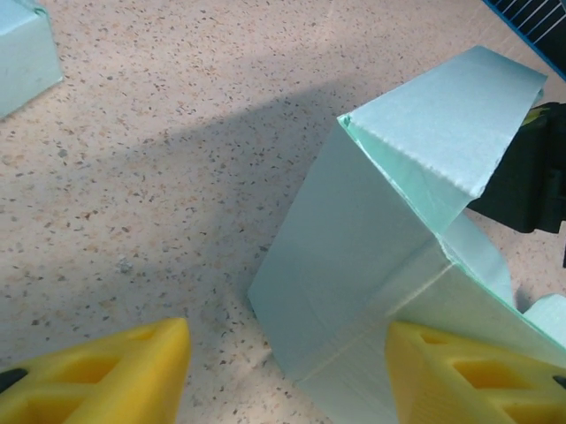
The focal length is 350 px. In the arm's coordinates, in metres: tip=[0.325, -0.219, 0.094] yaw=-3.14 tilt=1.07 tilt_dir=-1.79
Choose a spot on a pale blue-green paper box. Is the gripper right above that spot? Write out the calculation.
Pale blue-green paper box: pixel (376, 246)
Where the gripper would land: (221, 373)
Error right in the image ≈ 0.014 m
Error up in the image ≈ 0.019 m
Image right, in the arm's axes = (cos(yaw), sin(yaw)) = (cos(-3.14), sin(-3.14)) = (-1.000, -0.002)
Image up, in the arm's axes = (-sin(yaw), cos(yaw)) = (0.002, -1.000)
Move = error right × image right + error up × image up = 0.014 × (-1.000, -0.002) + 0.019 × (0.002, -1.000) = (-0.014, -0.019) m
Goal = tip + move = (0.325, -0.219) + (-0.014, -0.019) = (0.311, -0.238) m
Length of the move = √((-0.014)² + (-0.019)²) = 0.024 m
Lined up (within 0.02 m)? 0.024 ≥ 0.02, so no
